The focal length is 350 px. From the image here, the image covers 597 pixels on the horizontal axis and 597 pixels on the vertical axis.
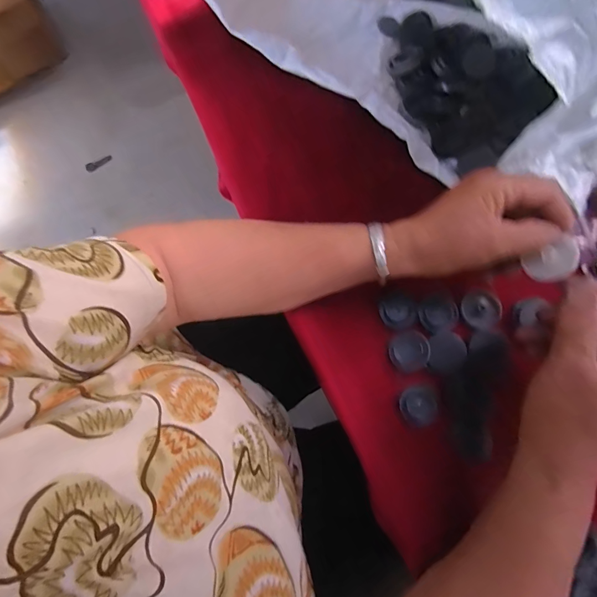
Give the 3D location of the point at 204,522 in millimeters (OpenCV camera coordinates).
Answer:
(-61, 146, 230)

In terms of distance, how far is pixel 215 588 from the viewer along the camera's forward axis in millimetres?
216

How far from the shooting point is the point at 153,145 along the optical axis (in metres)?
1.290

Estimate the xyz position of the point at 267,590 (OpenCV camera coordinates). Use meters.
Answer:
(-0.021, 0.198, 0.239)

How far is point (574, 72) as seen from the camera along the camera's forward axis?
20.5 cm

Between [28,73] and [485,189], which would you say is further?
[28,73]

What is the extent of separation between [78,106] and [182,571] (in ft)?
5.360

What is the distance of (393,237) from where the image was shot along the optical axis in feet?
0.854

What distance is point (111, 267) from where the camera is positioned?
23.7 cm

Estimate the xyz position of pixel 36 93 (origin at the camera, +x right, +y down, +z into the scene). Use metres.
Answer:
(-1.038, -0.810, 1.396)

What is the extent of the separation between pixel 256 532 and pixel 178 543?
0.063 m

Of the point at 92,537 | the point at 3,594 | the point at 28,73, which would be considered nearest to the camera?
the point at 3,594

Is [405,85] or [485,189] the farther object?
[405,85]

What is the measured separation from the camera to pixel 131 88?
4.409ft

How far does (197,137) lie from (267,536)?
1322mm

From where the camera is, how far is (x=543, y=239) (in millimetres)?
241

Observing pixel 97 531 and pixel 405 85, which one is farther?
pixel 405 85

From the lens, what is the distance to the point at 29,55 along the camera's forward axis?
1306 millimetres

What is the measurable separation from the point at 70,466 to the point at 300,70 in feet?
1.273

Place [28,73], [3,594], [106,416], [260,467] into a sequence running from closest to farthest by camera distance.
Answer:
[3,594]
[106,416]
[260,467]
[28,73]

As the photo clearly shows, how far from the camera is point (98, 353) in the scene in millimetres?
221

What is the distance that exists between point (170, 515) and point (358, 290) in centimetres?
21.9

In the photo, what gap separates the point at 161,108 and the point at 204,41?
1.092m
